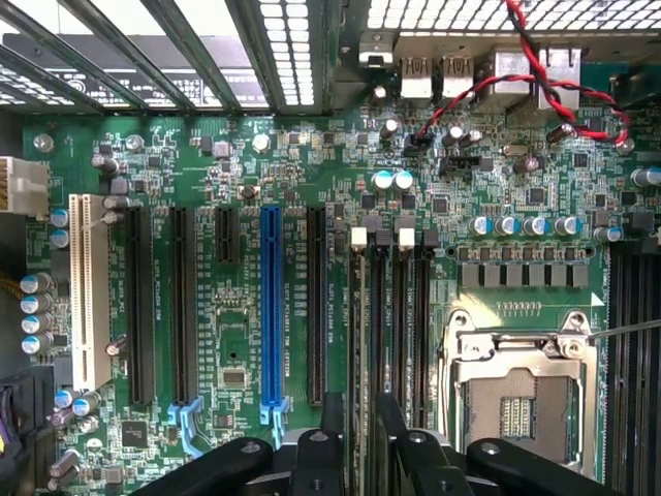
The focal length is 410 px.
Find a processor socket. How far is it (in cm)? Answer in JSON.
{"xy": [517, 386], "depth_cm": 19.2}
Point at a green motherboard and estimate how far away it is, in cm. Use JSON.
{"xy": [210, 171], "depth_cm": 18.9}
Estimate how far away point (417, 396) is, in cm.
19.3
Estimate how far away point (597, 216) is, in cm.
19.0
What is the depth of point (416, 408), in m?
0.193
